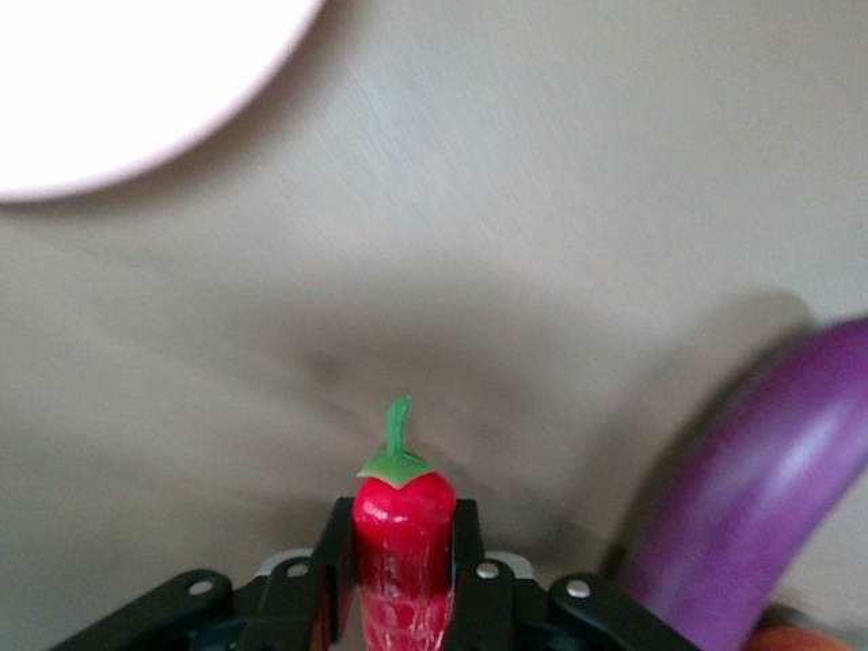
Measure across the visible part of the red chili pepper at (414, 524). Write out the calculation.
Real size ≈ 2.7 cm
Edges: (353, 524), (455, 524)
Apparent size = 455 − 353 = 102 px
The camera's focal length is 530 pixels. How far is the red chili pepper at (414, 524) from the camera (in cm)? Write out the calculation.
Depth = focal length × real size / apparent size = 530 × 2.7 / 102 = 14.0 cm
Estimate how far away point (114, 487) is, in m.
0.175
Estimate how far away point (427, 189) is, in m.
0.164
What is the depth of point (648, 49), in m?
0.160
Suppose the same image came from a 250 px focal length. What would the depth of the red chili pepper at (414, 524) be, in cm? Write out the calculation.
Depth = focal length × real size / apparent size = 250 × 2.7 / 102 = 6.6 cm
